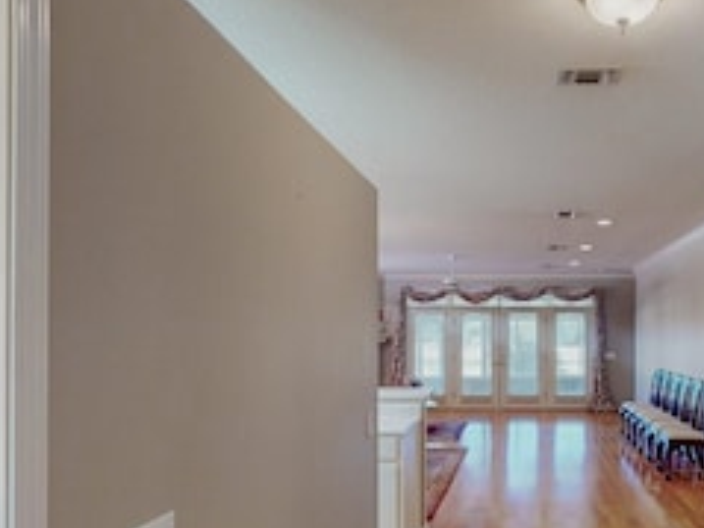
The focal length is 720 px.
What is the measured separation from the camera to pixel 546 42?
2754 mm

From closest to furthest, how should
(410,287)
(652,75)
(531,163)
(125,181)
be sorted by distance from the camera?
(125,181), (652,75), (531,163), (410,287)

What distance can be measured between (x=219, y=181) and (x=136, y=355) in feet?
1.75

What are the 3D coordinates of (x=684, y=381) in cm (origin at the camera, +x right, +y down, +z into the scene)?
(395, 138, 783)

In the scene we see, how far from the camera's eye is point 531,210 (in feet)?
20.1

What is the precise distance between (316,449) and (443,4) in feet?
5.16

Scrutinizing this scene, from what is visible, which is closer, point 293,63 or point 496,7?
point 496,7

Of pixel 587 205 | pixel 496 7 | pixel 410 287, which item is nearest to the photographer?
pixel 496 7

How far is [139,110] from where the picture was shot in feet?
4.67

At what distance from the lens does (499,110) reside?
3566 millimetres

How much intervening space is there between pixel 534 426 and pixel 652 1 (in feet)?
31.2

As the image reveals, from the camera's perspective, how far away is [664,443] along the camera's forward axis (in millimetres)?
6720

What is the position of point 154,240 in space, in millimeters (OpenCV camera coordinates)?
(-345, -36, 1469)

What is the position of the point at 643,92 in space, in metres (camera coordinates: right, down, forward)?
(1.36, -0.79, 3.20)

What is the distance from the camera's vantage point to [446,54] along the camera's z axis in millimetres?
2954

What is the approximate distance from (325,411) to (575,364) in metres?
11.0

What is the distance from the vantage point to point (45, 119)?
113 cm

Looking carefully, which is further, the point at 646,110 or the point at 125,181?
the point at 646,110

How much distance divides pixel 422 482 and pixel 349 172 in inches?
112

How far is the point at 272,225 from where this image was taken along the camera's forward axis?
2.13 meters

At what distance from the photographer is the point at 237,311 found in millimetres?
1874

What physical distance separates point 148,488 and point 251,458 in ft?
1.76

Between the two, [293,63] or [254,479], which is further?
[293,63]
